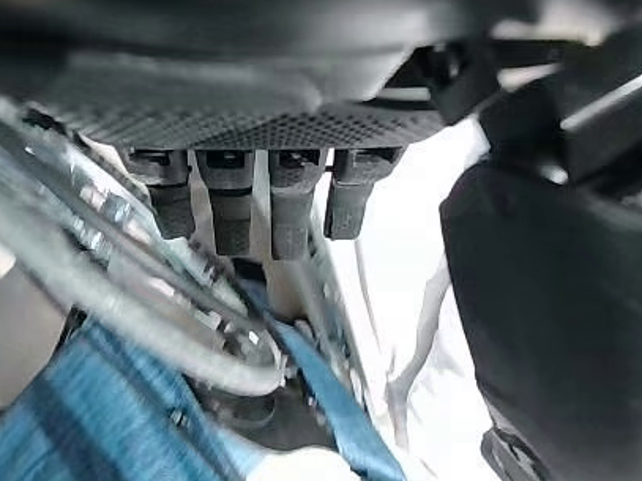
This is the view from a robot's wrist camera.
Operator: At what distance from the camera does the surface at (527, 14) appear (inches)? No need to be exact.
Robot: 2
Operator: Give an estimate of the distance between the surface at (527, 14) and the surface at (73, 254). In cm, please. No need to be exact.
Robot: 16
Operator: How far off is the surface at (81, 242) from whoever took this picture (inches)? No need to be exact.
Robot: 7
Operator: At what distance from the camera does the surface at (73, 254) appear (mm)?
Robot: 167
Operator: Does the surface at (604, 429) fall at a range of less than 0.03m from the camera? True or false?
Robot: False.
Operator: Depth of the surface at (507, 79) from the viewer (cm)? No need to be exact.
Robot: 6
